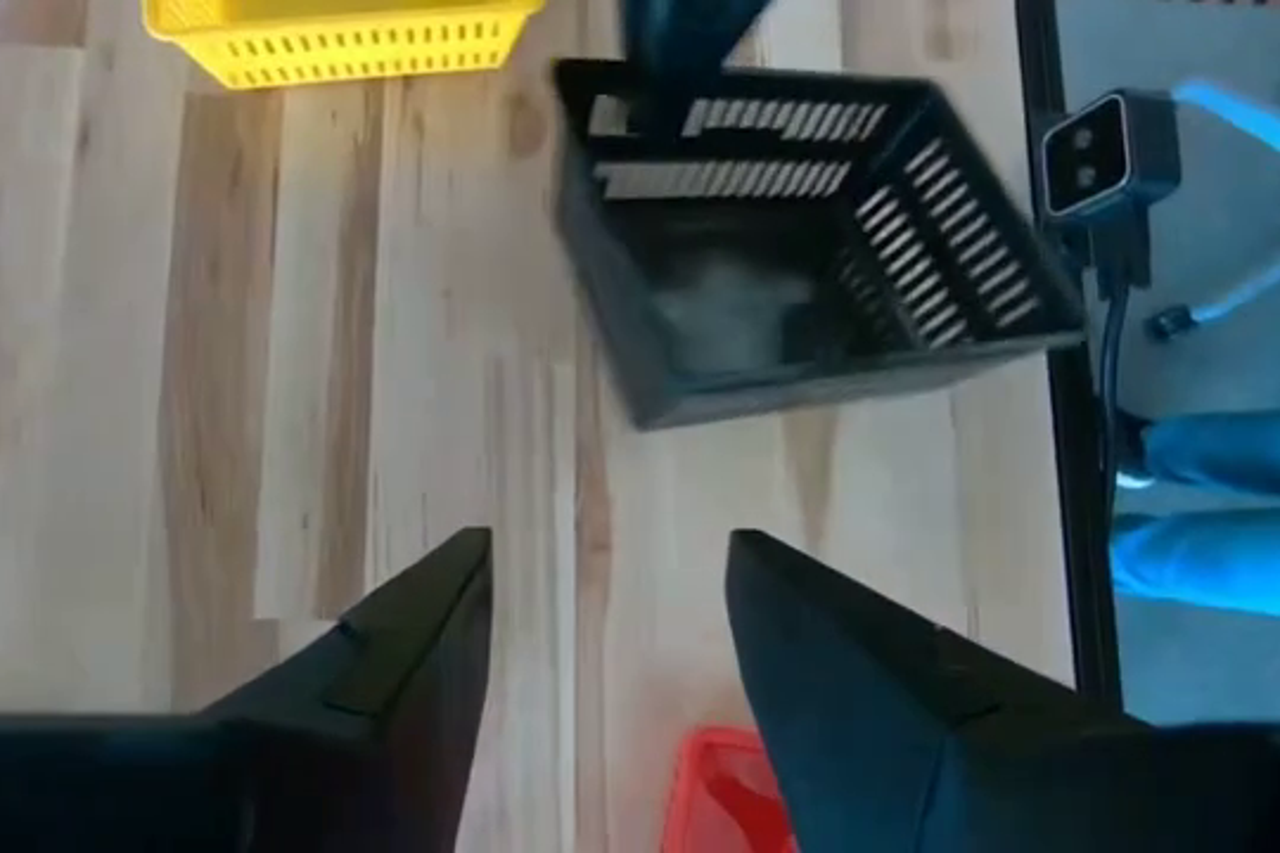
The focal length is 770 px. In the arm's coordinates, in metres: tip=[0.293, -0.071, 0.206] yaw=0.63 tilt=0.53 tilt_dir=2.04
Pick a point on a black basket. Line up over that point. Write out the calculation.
Black basket: pixel (816, 268)
Going straight down, the gripper lands at: (533, 568)
Gap right in the image ~ 0.131 m
Gap up in the image ~ 0.137 m
Image right, in the arm's axes = (cos(yaw), sin(yaw)) = (cos(0.63), sin(0.63)) = (0.808, 0.589)
Image up, in the arm's axes = (-sin(yaw), cos(yaw)) = (-0.589, 0.808)
Move = gap right * image right + gap up * image up = 0.131 * (0.808, 0.589) + 0.137 * (-0.589, 0.808) = (0.025, 0.188) m
Target = tip + move = (0.293, -0.071) + (0.025, 0.188) = (0.318, 0.117) m
Distance to move = sqrt(0.025**2 + 0.188**2) = 0.190 m
Already lined up (within 0.02 m)? 0.190 >= 0.02, so no
